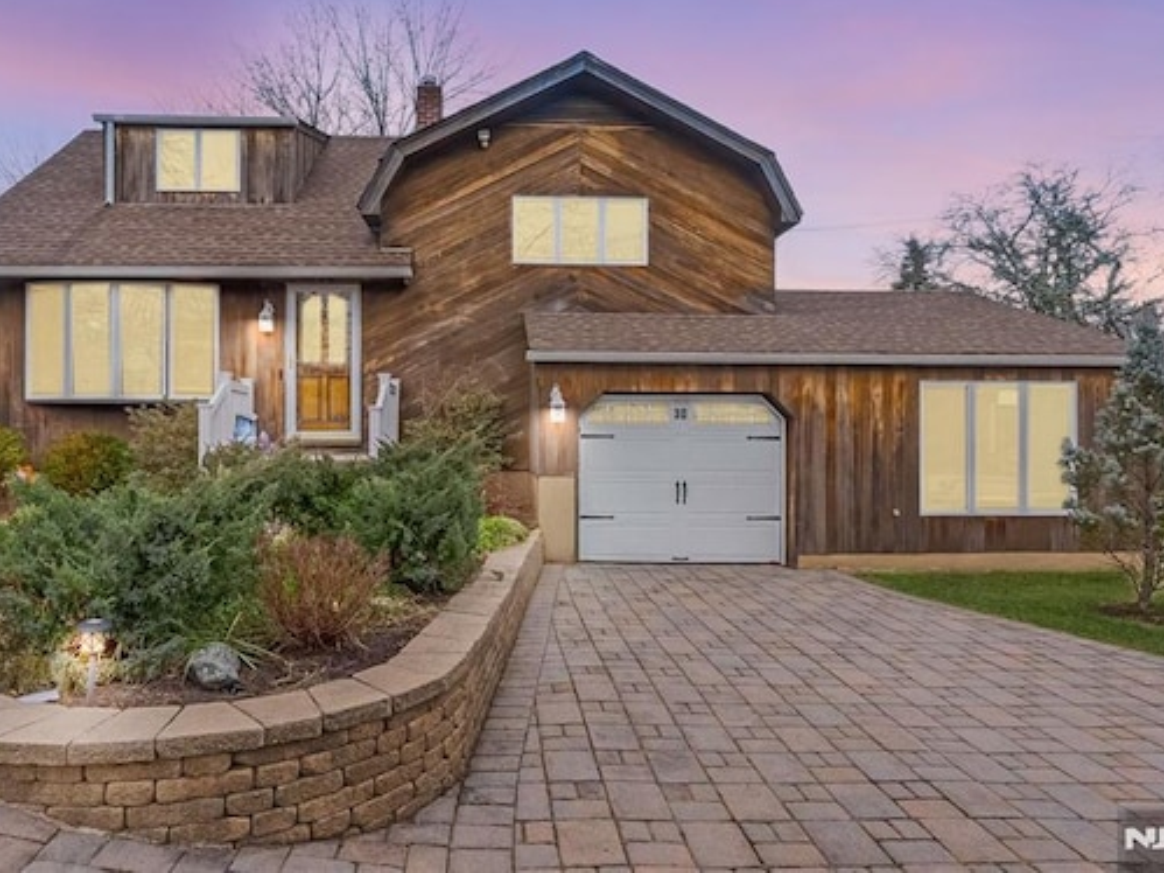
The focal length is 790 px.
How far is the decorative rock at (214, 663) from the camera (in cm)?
358.0
